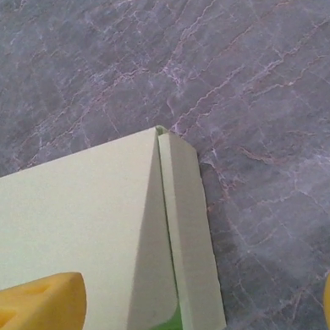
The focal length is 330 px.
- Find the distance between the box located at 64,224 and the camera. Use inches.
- around 6.0 in
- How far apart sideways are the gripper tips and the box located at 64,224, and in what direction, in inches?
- left: 2.5 in
